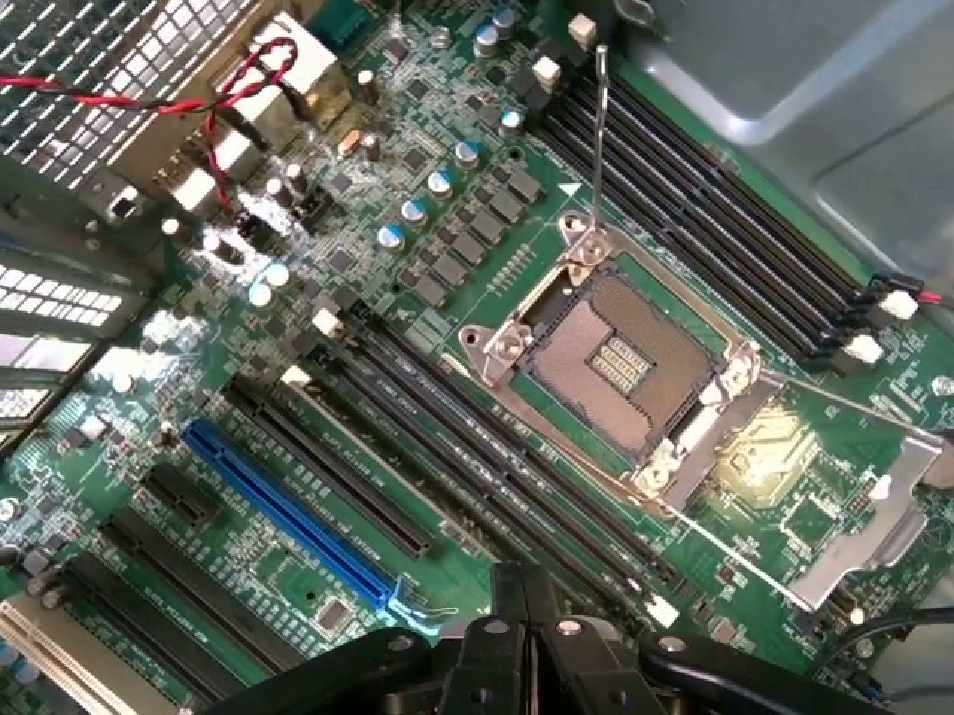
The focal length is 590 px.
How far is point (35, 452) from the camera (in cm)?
20.5
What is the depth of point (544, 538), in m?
0.208
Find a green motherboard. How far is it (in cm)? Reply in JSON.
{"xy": [790, 484], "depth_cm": 21.6}
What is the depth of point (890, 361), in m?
0.220
